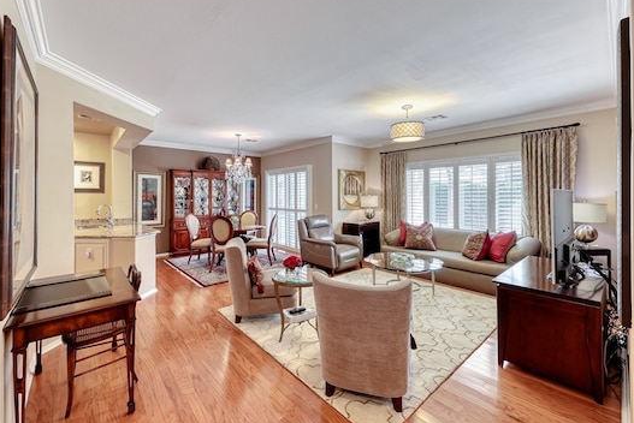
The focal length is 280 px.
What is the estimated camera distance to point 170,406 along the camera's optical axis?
6.30ft

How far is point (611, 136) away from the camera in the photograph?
3.81m

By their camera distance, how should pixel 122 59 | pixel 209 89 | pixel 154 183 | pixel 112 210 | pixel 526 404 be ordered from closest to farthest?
pixel 526 404 < pixel 122 59 < pixel 209 89 < pixel 112 210 < pixel 154 183

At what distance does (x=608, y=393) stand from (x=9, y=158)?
393cm

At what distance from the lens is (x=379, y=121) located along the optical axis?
4.74 metres

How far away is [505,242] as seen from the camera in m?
4.29

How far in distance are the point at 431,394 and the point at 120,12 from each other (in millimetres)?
3423

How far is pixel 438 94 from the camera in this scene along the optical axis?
3.43 meters

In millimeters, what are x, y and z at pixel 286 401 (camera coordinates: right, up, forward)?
(-213, -1311, 1996)

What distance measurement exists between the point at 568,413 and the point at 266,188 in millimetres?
7019

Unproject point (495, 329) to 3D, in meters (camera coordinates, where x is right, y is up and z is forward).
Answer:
(1.84, -1.22, 3.04)

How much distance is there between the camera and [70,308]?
1.65 metres

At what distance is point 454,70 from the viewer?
9.12ft

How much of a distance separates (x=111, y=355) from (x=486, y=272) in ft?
14.9

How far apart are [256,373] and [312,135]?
4516 mm

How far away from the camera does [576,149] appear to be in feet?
13.2

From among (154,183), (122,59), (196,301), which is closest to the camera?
(122,59)

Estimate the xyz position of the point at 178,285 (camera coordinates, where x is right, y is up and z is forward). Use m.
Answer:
(-2.20, -1.16, 4.44)

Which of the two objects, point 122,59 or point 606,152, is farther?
point 606,152

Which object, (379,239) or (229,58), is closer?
(229,58)

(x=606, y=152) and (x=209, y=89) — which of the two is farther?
(x=606, y=152)

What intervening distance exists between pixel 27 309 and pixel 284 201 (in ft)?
19.4

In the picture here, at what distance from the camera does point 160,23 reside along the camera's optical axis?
1946 millimetres
